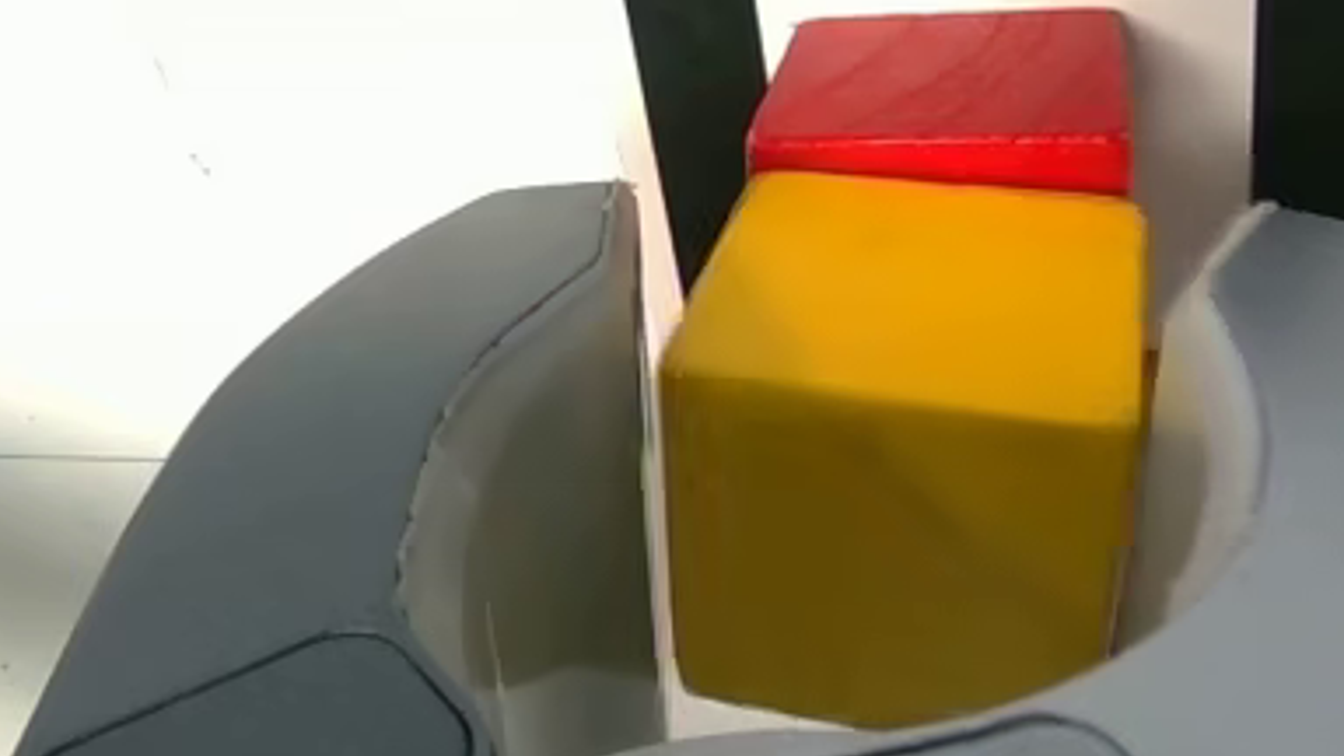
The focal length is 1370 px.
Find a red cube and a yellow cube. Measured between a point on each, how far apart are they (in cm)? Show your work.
Red cube: pixel (936, 96), depth ≈ 15.5 cm
Yellow cube: pixel (904, 358), depth ≈ 12.0 cm
Gap in the image plane ≈ 3.1 cm
Depth gap = 15.5 − 12.0 = 3.5 cm
Distance = √(gap in the image plane² + depth gap²) = √(3.1² + 3.5²) = 4.7 cm
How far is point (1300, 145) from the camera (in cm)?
17.2
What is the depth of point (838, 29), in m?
0.176
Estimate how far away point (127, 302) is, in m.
0.243
